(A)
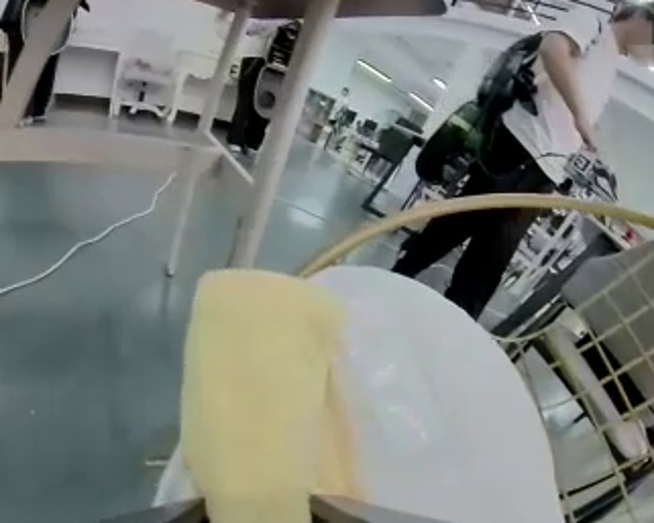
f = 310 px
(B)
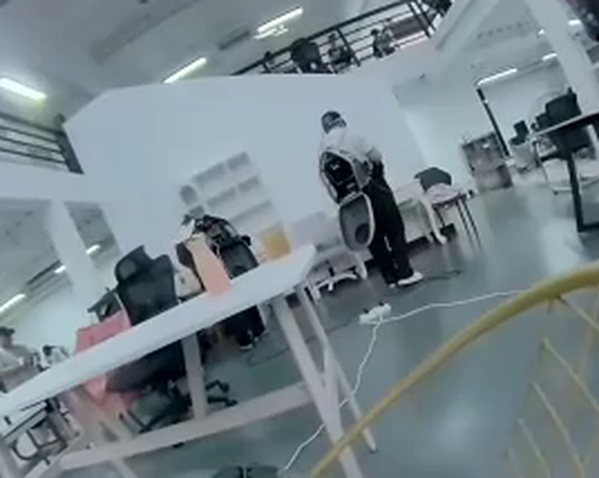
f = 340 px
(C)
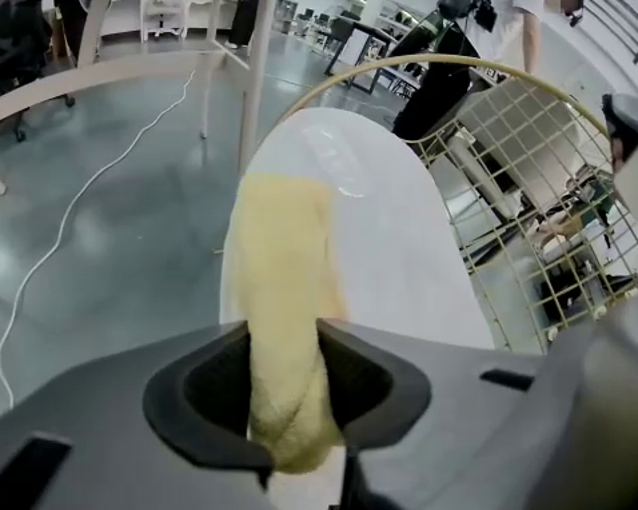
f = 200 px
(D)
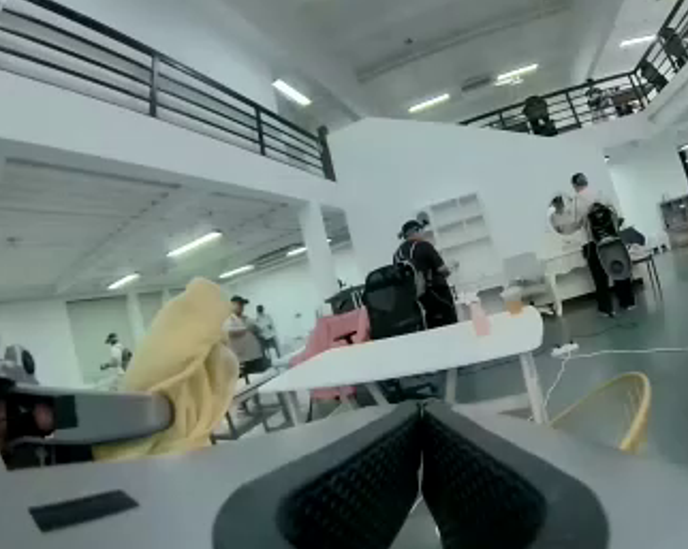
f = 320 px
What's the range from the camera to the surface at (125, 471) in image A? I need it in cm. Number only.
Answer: 35
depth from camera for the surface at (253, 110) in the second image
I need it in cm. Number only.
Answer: 382
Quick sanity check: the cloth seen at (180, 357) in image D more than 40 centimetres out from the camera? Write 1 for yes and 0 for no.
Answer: 0
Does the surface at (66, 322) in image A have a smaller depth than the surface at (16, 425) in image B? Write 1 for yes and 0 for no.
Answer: 1
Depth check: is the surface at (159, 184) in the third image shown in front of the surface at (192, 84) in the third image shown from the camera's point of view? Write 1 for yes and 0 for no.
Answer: 1
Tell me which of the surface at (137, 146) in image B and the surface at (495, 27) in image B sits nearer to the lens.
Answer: surface at (137, 146) in image B
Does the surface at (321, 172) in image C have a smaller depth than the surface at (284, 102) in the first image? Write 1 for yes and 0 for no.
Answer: 1
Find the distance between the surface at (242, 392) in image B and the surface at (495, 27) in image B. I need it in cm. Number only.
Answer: 715
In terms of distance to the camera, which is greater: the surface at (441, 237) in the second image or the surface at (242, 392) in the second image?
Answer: surface at (441, 237) in the second image
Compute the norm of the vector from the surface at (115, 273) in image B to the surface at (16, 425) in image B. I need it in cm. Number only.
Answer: 131
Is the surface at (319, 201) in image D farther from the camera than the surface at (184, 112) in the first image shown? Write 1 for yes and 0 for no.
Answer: 1
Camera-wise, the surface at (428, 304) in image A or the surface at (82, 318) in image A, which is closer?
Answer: surface at (428, 304) in image A
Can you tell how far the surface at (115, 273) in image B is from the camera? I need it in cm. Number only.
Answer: 204
